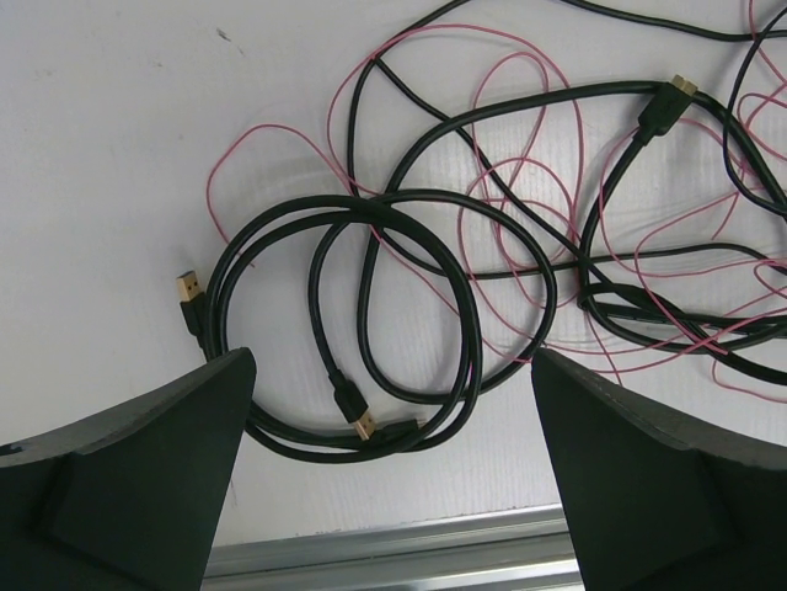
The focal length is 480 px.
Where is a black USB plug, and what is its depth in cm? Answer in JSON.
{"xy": [668, 105], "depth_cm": 21.8}
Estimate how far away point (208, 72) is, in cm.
22.2
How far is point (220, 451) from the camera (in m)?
0.121
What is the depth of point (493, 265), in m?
0.246
